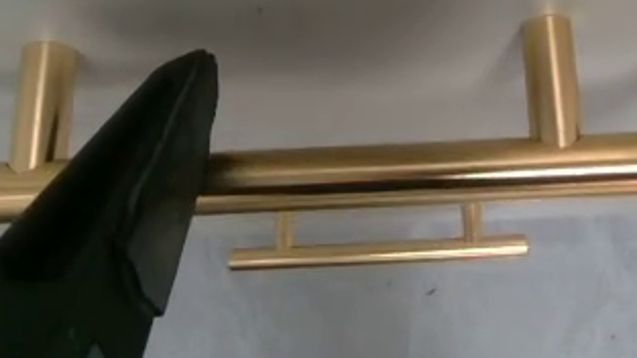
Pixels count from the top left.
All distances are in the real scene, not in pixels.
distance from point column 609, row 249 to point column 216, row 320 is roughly 30 centimeters
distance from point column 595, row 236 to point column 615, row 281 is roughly 3 centimeters
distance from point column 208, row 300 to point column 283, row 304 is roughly 6 centimeters
